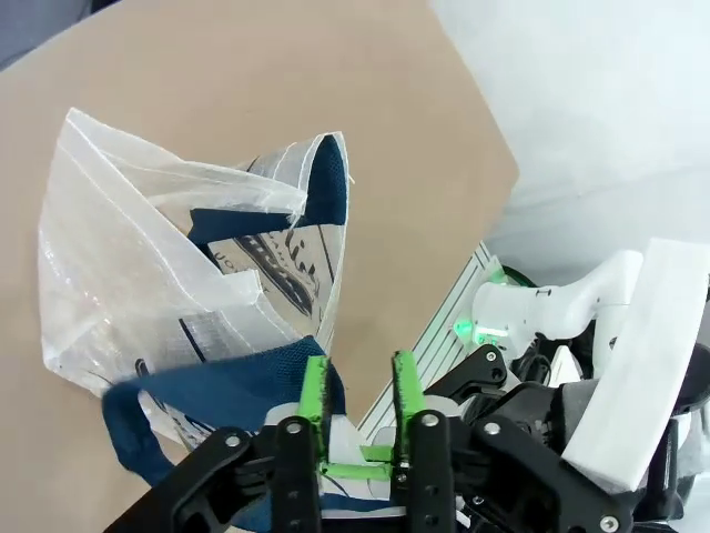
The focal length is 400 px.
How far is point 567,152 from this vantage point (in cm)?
106.0

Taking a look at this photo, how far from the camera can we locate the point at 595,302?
0.731 m

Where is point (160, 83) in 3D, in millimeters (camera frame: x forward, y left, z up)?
(363, 207, 201)

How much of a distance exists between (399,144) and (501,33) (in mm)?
613

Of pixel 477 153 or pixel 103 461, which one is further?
pixel 477 153

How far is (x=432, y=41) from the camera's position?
64.3cm

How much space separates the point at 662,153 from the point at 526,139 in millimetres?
430

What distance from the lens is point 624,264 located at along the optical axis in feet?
2.253

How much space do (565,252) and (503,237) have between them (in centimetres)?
25.5

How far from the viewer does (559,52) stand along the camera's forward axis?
2.723 feet

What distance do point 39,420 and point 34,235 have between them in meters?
0.176

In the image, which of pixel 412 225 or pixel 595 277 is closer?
pixel 412 225

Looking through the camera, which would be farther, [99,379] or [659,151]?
[659,151]

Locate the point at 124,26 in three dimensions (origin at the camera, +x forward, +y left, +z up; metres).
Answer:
(0.331, 0.252, 0.269)

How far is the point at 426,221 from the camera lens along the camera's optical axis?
0.606 metres

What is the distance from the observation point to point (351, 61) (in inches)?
20.71

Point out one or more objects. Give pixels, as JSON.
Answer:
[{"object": "navy handle", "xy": [211, 394]}]

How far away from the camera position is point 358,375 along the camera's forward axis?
20.31 inches
